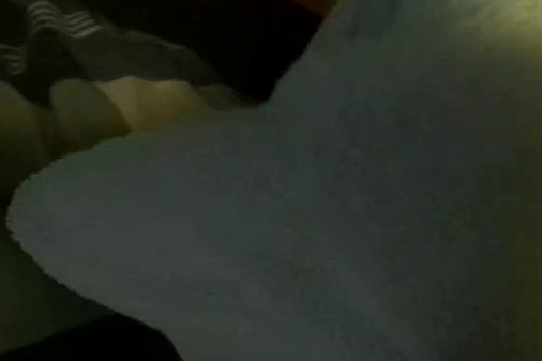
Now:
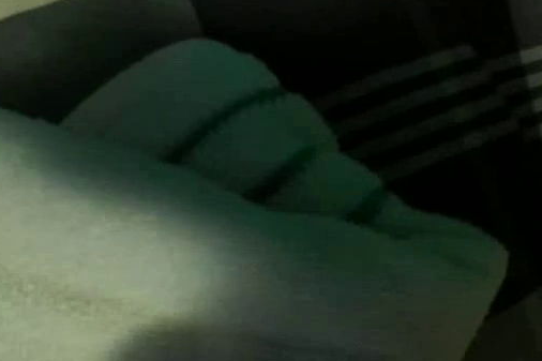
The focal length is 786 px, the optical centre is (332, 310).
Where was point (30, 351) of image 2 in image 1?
out of view
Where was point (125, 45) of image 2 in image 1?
out of view
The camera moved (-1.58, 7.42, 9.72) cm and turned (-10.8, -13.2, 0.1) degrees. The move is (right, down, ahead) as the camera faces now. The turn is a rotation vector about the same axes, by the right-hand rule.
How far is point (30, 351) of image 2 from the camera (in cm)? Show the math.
Match in image 1: out of view, so can't triangulate
Estimated depth ≈ 21.6 cm
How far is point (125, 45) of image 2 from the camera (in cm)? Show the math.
Match in image 1: out of view, so can't triangulate
Estimated depth ≈ 26.0 cm
